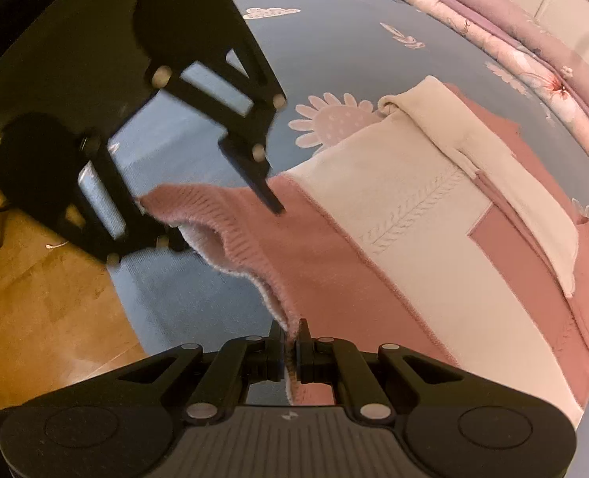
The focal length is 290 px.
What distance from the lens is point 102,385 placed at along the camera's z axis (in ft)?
0.175

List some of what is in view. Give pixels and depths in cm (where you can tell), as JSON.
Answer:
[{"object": "pink floral quilt", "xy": [537, 66]}, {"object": "sweater", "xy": [398, 223], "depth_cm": 24.9}, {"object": "blue-grey bedsheet", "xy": [339, 58], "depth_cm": 39.3}]

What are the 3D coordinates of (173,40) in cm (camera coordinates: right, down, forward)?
(-4.4, -7.4, 8.4)

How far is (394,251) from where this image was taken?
23.7 cm

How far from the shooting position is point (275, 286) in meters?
0.129

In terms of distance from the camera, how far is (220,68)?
10.3 cm

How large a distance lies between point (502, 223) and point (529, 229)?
0.140 ft

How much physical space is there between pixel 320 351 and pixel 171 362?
0.051 m

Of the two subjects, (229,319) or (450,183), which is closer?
(229,319)

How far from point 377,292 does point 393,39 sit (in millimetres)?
532

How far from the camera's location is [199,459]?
0.037m

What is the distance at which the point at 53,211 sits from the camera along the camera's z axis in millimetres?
90

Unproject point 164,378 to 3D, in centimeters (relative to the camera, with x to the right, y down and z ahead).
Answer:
(-3.4, 3.6, 6.5)

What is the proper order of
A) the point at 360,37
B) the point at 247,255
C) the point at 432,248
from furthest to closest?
the point at 360,37 > the point at 432,248 > the point at 247,255

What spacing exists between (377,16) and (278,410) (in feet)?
2.546

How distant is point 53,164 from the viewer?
0.082 m

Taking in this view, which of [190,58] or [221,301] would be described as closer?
[190,58]

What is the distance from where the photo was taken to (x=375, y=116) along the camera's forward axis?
330 mm
